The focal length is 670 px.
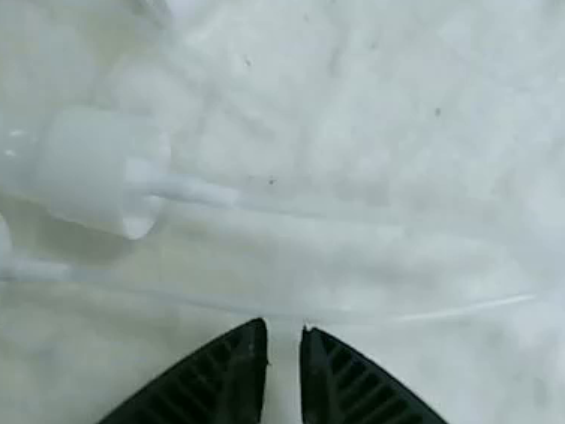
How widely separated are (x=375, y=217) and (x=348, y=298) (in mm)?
19

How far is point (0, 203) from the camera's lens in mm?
156

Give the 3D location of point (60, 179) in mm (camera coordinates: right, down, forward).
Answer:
(-45, -6, 140)

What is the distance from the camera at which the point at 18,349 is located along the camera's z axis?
0.507 ft

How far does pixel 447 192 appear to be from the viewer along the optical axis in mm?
144

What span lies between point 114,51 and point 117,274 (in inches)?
1.97

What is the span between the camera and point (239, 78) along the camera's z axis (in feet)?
0.506

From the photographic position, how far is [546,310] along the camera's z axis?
5.46 inches

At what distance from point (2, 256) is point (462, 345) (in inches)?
3.98

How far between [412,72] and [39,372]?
0.107 meters

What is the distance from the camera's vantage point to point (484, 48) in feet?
0.486

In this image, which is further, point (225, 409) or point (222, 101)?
point (222, 101)

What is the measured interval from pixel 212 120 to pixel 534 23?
0.240ft

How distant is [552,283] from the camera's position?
5.48 inches

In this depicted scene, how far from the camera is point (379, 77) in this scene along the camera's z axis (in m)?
0.150

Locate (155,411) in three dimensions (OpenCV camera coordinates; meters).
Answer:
(-0.020, 0.032, 0.106)

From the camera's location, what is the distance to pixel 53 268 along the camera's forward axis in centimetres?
15.4

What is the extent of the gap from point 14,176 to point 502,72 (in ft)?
0.352

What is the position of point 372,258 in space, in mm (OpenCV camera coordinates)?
(20, 10, 145)
